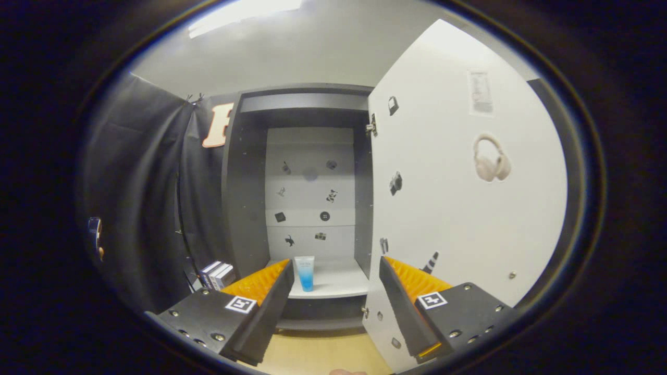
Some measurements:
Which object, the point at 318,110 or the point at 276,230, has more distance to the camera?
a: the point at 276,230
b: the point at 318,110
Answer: a: the point at 276,230
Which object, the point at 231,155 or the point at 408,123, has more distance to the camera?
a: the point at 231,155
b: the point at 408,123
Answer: a: the point at 231,155
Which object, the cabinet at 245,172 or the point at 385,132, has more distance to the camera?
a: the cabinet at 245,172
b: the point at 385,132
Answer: a: the cabinet at 245,172
